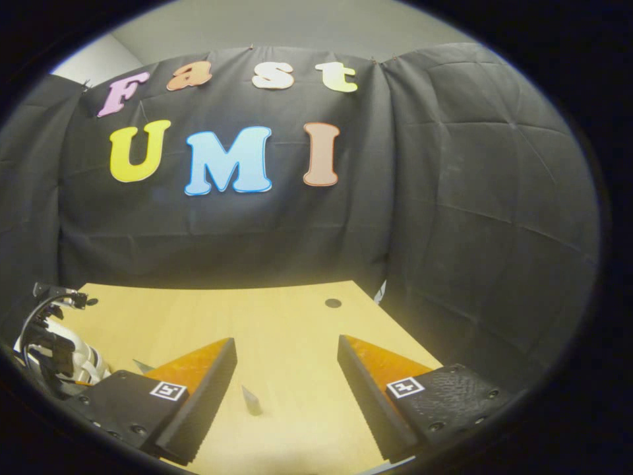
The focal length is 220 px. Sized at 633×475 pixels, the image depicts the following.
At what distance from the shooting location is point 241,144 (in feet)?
2.275

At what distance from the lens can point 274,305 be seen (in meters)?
0.591

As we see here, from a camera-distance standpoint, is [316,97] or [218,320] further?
[316,97]

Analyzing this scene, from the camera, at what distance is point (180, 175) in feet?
2.100

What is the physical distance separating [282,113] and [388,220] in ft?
2.175

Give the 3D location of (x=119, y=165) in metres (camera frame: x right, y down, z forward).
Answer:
(-0.738, -0.356, 0.535)

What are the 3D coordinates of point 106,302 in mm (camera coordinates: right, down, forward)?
(-660, 219, 410)

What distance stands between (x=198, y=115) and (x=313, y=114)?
1.507 feet

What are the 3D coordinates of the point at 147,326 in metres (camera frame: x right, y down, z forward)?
(-0.417, 0.247, 0.374)

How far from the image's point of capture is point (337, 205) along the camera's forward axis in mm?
843

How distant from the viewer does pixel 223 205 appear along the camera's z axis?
0.705 metres

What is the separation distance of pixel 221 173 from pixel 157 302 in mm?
540

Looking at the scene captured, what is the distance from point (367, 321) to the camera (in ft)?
1.792

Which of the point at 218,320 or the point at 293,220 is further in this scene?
the point at 293,220

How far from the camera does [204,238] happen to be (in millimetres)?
697

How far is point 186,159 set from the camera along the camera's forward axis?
0.639m

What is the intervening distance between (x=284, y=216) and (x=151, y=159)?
1.907 ft

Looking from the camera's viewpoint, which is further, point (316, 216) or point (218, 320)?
point (316, 216)

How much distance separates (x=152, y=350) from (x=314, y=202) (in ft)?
2.444

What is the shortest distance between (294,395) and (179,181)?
0.795 metres

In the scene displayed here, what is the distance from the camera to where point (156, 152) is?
59.0cm
